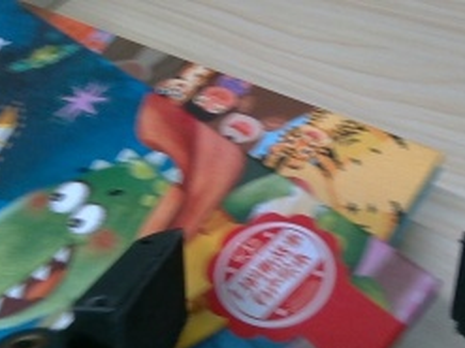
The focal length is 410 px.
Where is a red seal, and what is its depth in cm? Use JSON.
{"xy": [287, 296], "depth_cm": 10.9}
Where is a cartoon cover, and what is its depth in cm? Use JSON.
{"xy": [49, 162], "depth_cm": 15.0}
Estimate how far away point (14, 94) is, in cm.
17.5
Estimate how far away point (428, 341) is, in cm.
13.1
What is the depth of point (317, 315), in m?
0.105
